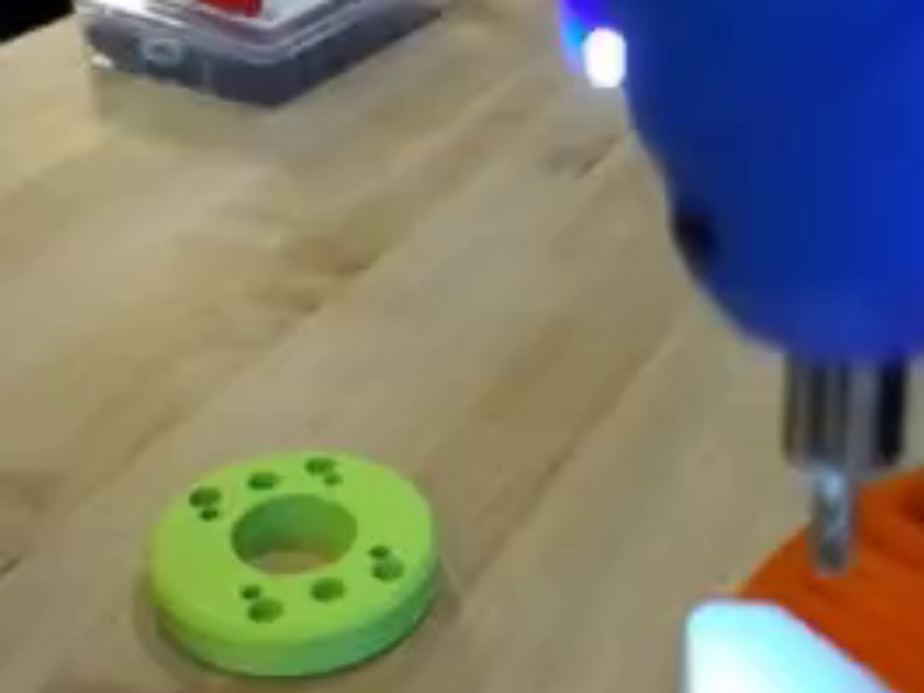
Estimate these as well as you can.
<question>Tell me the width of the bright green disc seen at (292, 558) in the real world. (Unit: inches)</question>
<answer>3.3</answer>
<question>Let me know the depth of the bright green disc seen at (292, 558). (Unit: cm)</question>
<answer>40.7</answer>
